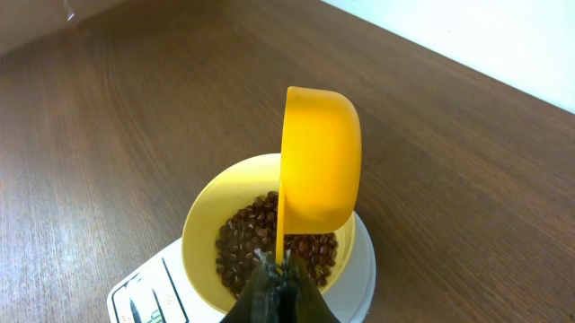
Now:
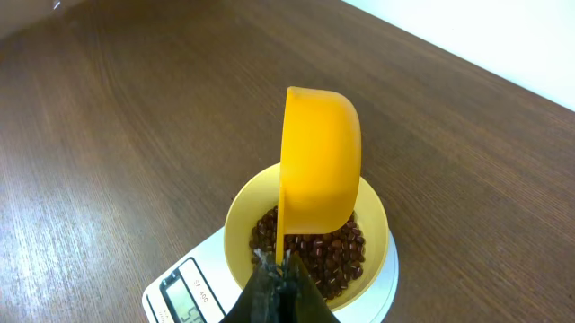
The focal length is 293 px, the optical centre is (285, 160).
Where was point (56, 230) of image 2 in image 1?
[36, 227]
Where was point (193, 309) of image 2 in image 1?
[156, 311]
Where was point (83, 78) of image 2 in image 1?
[84, 83]
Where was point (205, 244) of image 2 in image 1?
[175, 244]
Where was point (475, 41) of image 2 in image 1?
[472, 45]
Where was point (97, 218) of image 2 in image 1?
[78, 216]
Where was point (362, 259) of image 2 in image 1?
[332, 263]
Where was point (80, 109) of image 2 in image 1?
[78, 112]
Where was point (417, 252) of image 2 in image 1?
[400, 261]
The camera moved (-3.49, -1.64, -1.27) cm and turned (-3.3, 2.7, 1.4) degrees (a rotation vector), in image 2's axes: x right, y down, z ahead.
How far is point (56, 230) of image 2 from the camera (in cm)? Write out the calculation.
Same point in image 1: (36, 227)
Lens distortion: small
Corrected for the turn = (36, 227) rotated by (3.3, -2.7, -1.4) degrees = (16, 218)
Parallax in x = 16 - 56 = -40 px
Pixels from centre = 16 - 285 = -269 px
Depth = (focal length · move right - pixels from centre · move ahead) / parallax = (293 · (-3.49) - (-269) · (-1.27)) / (-40) = (-1022.57 - 341.63) / (-40) = -1364.2 / (-40) = 34.1 cm
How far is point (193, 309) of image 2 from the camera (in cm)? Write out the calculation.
Same point in image 1: (156, 311)
Lens distortion: small
Corrected for the turn = (156, 311) rotated by (3.3, -2.7, -1.4) degrees = (147, 296)
Parallax in x = 147 - 193 = -46 px
Pixels from centre = 147 - 285 = -138 px
Depth = (focal length · move right - pixels from centre · move ahead) / parallax = (293 · (-3.49) - (-138) · (-1.27)) / (-46) = (-1022.57 - 175.26) / (-46) = -1197.83 / (-46) = 26.0 cm
